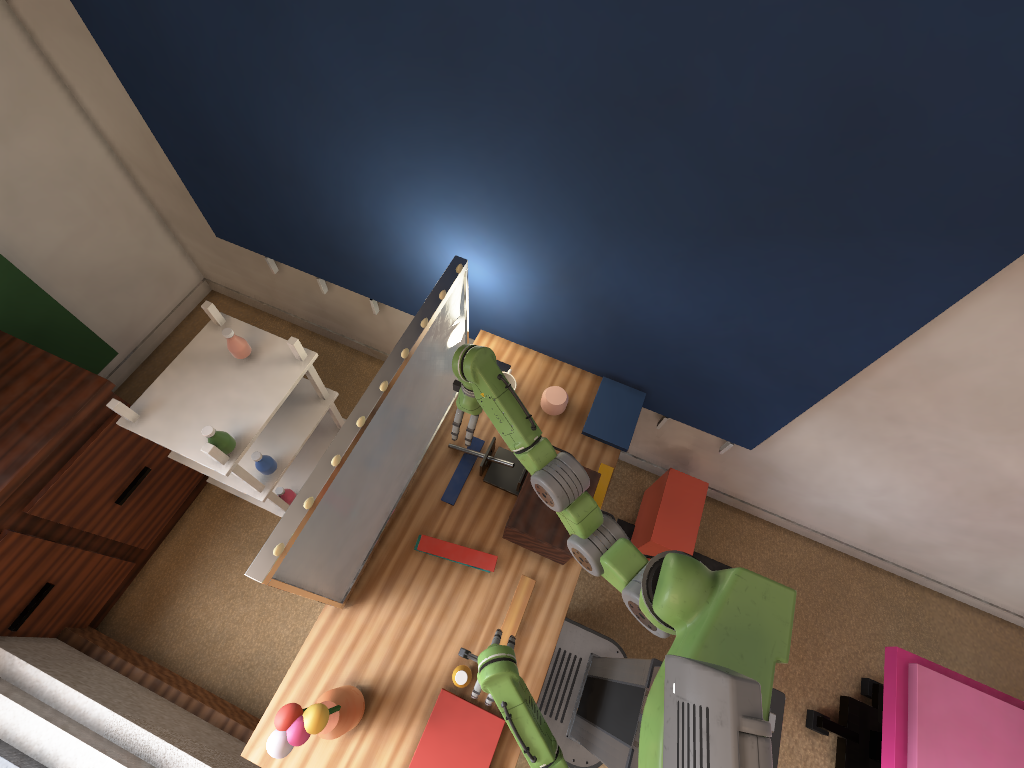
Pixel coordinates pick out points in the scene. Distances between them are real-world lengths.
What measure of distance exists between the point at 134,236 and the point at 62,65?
0.758 metres

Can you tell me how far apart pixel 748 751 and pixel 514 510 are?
0.983m

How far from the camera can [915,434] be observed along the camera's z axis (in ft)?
5.259

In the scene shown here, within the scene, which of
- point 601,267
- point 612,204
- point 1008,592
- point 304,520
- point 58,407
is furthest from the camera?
point 1008,592

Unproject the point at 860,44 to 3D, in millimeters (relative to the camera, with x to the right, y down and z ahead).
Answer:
(595, -579, 834)

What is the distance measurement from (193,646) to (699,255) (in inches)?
97.37

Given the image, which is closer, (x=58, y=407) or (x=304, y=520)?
(x=304, y=520)

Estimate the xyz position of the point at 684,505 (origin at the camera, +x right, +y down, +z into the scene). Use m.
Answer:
(0.749, 0.527, 2.123)

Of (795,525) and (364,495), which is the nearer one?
(364,495)

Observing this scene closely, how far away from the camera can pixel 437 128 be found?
1315 mm

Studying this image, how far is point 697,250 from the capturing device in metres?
1.301

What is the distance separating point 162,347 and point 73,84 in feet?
4.291

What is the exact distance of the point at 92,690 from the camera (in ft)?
5.178

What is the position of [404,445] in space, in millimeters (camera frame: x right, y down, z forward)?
(-326, 186, 1482)

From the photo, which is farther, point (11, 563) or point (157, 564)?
point (157, 564)

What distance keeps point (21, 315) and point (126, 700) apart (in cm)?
156.4

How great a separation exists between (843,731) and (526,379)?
1.951m

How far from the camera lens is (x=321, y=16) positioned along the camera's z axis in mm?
1186

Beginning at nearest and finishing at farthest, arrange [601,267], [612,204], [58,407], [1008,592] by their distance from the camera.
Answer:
[612,204] < [601,267] < [58,407] < [1008,592]

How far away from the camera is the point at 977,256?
1.035 metres

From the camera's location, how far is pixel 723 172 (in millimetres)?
1105

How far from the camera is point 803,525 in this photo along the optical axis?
7.927ft

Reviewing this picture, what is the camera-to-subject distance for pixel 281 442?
198.5 cm
